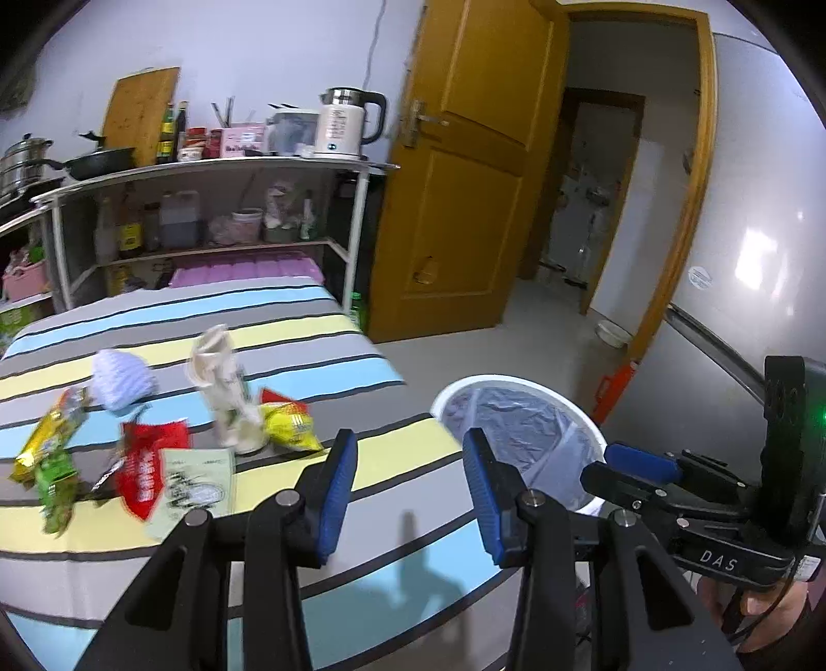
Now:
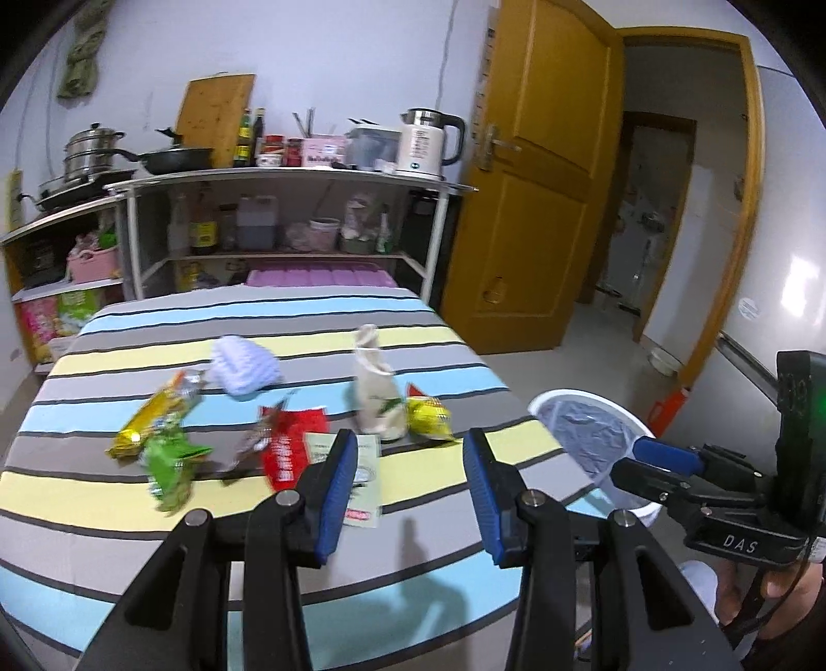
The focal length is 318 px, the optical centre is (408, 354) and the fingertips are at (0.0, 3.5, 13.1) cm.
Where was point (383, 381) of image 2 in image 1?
[210, 392]
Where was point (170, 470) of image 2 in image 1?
[46, 493]
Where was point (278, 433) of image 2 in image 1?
[139, 450]
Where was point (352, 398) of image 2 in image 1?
[209, 407]
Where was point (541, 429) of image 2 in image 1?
[439, 429]
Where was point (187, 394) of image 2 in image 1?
[70, 413]
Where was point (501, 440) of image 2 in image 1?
[385, 445]
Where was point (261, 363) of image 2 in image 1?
[131, 375]
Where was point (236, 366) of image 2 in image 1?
[108, 381]
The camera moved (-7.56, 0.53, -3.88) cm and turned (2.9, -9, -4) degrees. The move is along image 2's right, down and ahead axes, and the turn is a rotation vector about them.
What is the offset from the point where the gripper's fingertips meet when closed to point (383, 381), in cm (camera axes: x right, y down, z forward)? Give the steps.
Match in image 1: (210, 392)
Lens distortion: too large to triangulate
Estimated depth ≈ 21.5 cm
Right of the camera = (x − centre x) × depth / focal length = (383 − 408) × 21.5 / 318 = -1.7 cm
Down from the camera = (y − centre y) × depth / focal length = (381 − 354) × 21.5 / 318 = 1.8 cm
Offset = (right, down, depth) − fingertips = (-1.7, 1.8, 21.5) − (0.0, 3.5, 13.1) = (-1.7, -1.7, 8.4) cm
Would the fingertips close on that exact spot? no
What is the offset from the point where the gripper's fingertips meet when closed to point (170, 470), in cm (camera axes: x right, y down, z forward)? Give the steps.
Match in image 1: (46, 493)
Lens distortion: too large to triangulate
Estimated depth ≈ 15.6 cm
Right of the camera ≈ -15.7 cm
Down from the camera ≈ 7.6 cm
Offset = (right, down, depth) − fingertips = (-15.7, 7.6, 15.6) − (0.0, 3.5, 13.1) = (-15.7, 4.1, 2.5) cm
Would the fingertips close on that exact spot? no
